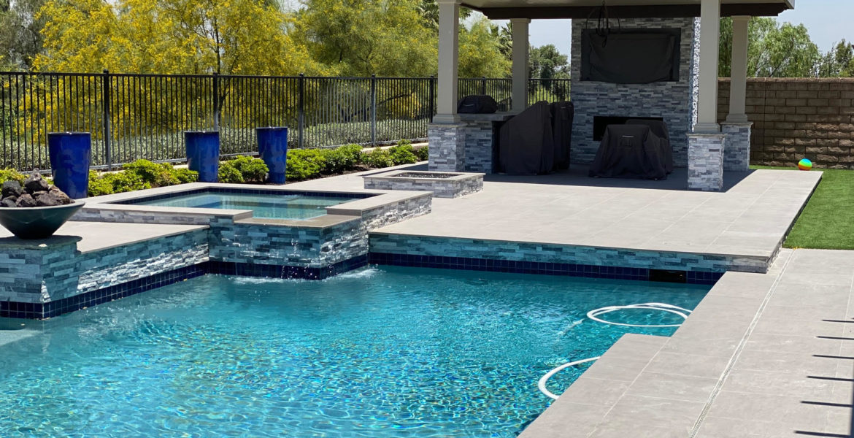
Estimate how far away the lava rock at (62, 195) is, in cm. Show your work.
Opposite edges: (51, 185), (72, 202)
Real size: about 21.9 cm
Size in pixels = sqrt((72 - 51)^2 + (202 - 185)^2) = 27 px
Focal length: about 950 px
Distance from the camera = focal length * real size / size in pixels = 950 * 21.9 / 27 = 770.6 cm
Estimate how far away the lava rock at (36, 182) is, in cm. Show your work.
Opposite edges: (23, 185), (49, 185)
Real size: about 20.5 cm
Size in pixels = 49 - 23 = 26 px
Distance from the camera = focal length * real size / size in pixels = 950 * 20.5 / 26 = 749.0 cm
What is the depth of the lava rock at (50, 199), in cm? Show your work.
Opposite edges: (35, 199), (59, 198)
Real size: about 18.4 cm
Size in pixels = sqrt((59 - 35)^2 + (199 - 198)^2) = 24 px
Distance from the camera = focal length * real size / size in pixels = 950 * 18.4 / 24 = 728.3 cm
